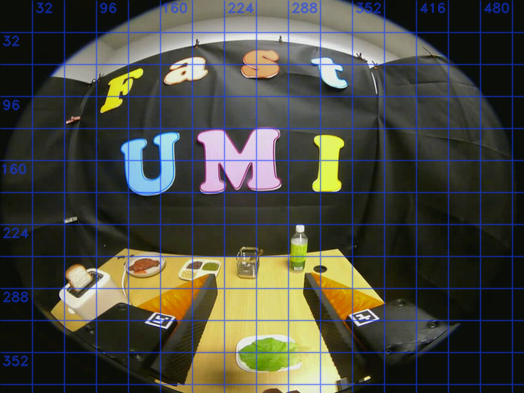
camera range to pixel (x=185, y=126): 68.9 centimeters
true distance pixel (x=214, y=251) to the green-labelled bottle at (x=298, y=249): 42.2 centimeters
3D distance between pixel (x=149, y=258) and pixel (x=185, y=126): 69.5 centimeters
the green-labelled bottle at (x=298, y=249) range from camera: 58.3 centimeters
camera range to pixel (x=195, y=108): 67.9 centimeters
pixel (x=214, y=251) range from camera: 79.5 centimeters
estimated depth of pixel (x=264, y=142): 73.7 centimeters
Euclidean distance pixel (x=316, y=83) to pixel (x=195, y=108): 61.6 centimeters
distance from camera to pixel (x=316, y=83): 71.1 centimeters
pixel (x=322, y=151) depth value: 77.2 centimeters
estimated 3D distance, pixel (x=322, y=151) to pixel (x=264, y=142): 27.3 centimeters
